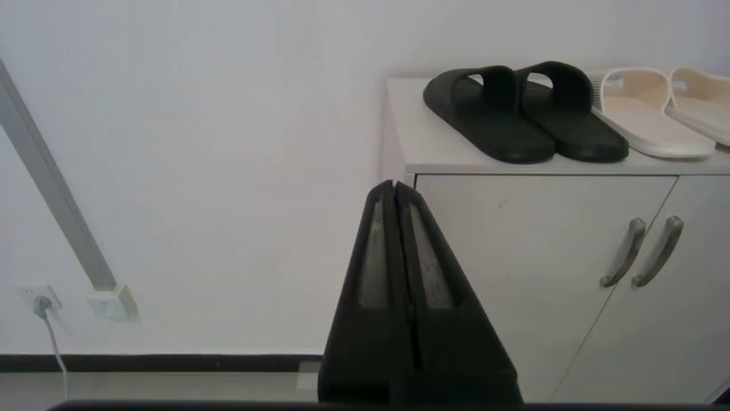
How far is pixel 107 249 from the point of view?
0.599 m

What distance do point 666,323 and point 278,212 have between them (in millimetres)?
508

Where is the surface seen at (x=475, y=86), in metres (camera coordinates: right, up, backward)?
(0.115, 0.127, -0.370)

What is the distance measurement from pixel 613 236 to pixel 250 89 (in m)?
0.431

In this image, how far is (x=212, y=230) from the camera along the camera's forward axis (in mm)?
584

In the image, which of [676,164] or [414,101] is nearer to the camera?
[676,164]

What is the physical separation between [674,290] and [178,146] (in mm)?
609

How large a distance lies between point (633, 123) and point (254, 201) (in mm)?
471

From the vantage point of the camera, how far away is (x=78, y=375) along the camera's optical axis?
0.759 metres

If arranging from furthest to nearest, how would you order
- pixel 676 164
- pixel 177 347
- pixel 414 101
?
pixel 177 347, pixel 414 101, pixel 676 164

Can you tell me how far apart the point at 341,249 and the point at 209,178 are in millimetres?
230

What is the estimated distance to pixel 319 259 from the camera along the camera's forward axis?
621mm

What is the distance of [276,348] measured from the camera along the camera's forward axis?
0.751 meters

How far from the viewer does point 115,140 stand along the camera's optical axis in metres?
0.499

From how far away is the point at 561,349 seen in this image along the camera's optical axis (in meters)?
0.418

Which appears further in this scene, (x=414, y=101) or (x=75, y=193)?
(x=75, y=193)

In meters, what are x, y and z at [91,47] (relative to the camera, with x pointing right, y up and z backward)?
(-0.322, 0.197, -0.437)

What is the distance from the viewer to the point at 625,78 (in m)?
0.350

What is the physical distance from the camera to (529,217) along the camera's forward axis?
301 millimetres

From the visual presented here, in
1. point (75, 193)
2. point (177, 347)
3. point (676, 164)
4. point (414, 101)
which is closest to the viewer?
point (676, 164)

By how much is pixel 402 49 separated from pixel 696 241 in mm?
364

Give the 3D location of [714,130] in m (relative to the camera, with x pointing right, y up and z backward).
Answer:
(0.308, 0.071, -0.314)
